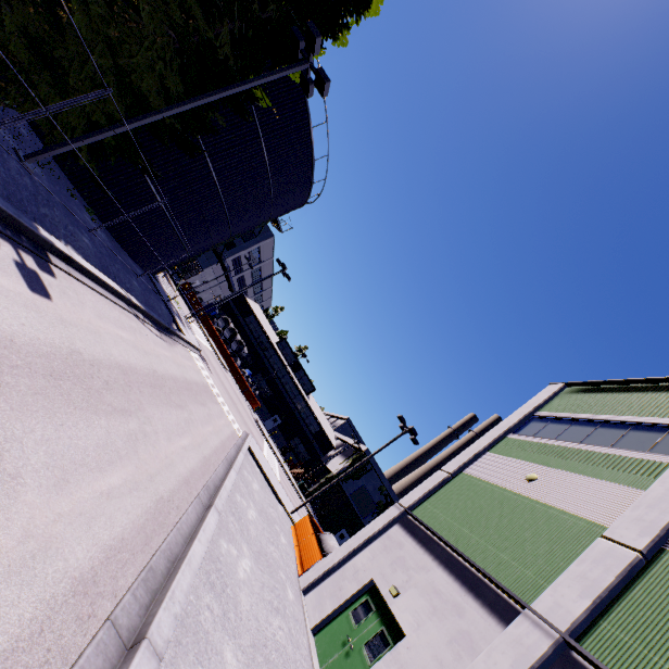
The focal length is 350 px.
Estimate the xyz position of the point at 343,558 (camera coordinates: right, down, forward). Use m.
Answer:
(0.36, 8.83, 13.55)

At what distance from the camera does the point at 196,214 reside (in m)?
20.0

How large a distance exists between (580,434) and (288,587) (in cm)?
1190

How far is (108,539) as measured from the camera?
183 inches

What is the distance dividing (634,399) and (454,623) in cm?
1046

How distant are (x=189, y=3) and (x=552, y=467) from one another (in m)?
20.2

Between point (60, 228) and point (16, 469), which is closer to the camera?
point (16, 469)

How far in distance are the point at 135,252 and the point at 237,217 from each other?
20.7 feet

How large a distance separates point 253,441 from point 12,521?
23.2 metres

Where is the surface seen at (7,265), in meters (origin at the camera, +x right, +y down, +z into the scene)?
(-5.85, -1.23, 6.27)

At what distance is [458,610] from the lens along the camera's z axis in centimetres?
867

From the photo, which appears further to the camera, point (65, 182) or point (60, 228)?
point (65, 182)

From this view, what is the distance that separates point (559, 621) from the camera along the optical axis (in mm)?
6880

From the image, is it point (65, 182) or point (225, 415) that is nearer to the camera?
point (65, 182)

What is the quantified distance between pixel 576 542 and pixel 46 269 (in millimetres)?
14186

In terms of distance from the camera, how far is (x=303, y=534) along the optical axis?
58.7ft

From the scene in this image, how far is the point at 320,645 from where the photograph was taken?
10.5 metres

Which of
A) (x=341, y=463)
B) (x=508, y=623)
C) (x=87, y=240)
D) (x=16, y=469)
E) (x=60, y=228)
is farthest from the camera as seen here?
(x=341, y=463)

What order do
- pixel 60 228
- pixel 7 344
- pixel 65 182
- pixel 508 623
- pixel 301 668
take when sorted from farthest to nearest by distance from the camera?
pixel 65 182, pixel 60 228, pixel 301 668, pixel 508 623, pixel 7 344

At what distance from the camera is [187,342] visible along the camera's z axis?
2261 cm

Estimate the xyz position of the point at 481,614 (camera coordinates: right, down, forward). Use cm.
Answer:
(354, 673, 824)

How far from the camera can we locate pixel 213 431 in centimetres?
1527

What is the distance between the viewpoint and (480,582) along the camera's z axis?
9098 mm
